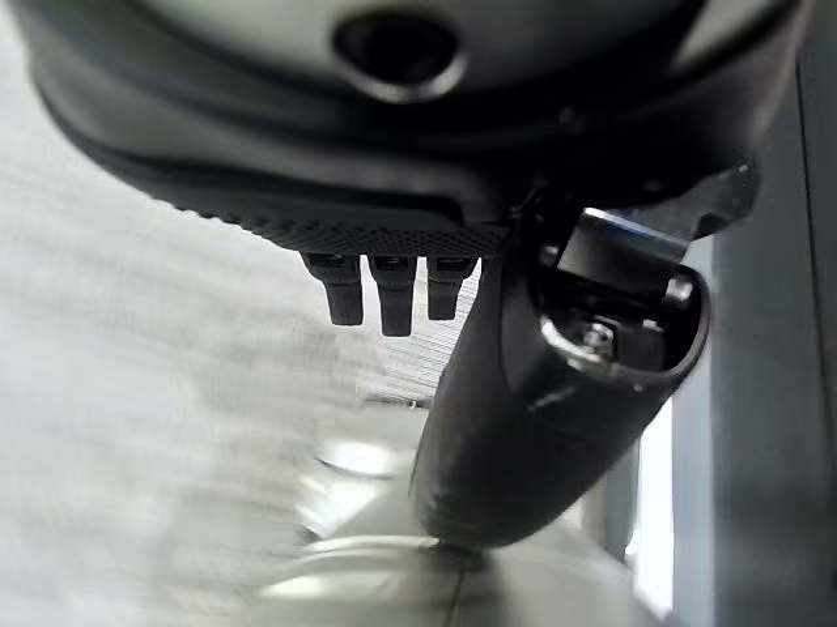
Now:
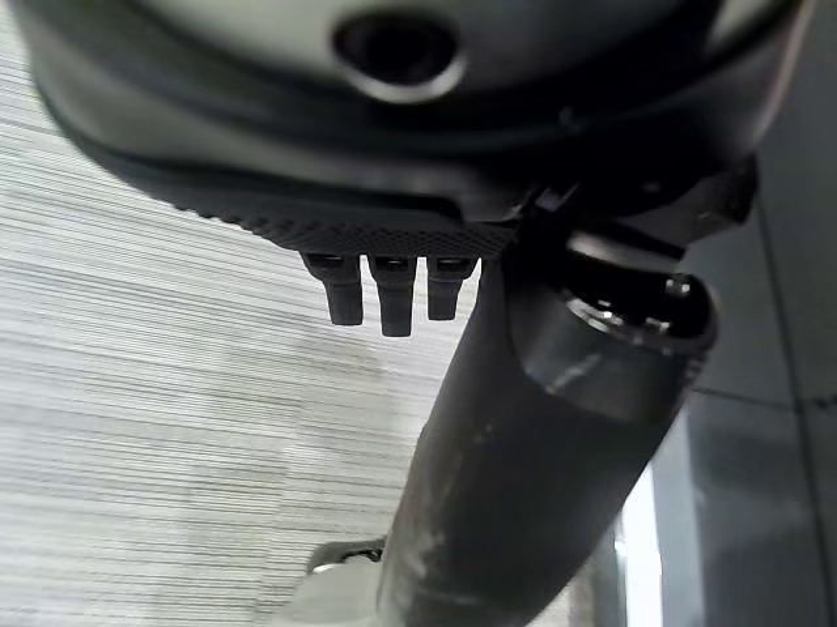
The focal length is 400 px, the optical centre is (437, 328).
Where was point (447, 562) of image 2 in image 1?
on the gripper
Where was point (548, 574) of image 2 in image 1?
on the gripper
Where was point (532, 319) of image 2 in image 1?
on the gripper
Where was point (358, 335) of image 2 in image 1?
hidden
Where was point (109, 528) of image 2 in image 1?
[178, 366]
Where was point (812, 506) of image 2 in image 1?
[813, 442]
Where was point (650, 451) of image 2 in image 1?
on the gripper
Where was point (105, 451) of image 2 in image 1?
[179, 303]
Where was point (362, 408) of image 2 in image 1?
hidden
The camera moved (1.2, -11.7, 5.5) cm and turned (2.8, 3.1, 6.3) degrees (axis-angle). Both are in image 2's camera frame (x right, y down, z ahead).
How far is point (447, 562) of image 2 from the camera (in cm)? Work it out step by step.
In image 1: it moves with the camera, so can't triangulate
Estimated depth ≈ 7.7 cm
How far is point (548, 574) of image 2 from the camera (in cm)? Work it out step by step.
In image 1: it moves with the camera, so can't triangulate
Estimated depth ≈ 7.4 cm
